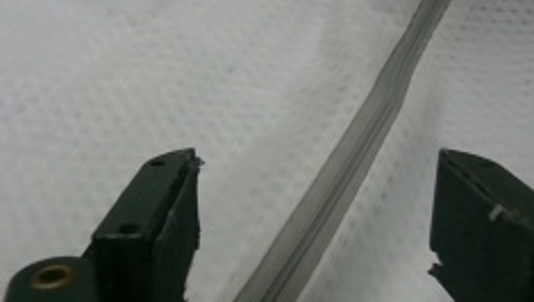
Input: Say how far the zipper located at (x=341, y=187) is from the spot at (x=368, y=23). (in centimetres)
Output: 8.9 centimeters
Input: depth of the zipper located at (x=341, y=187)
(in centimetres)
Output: 17.1 centimeters
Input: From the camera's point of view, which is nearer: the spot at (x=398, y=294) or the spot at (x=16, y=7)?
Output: the spot at (x=398, y=294)
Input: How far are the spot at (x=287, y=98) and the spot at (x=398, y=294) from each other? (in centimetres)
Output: 8.6 centimeters
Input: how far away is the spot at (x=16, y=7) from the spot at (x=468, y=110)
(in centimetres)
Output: 20.2 centimeters
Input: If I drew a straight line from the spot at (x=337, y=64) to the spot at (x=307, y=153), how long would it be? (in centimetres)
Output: 5.0 centimeters
